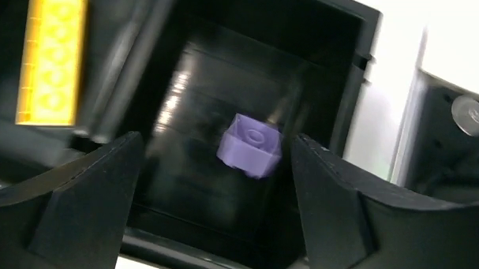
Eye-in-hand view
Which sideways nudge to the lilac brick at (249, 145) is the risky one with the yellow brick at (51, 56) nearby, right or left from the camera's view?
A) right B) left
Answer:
B
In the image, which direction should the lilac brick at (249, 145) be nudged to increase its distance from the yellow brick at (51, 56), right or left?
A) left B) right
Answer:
B
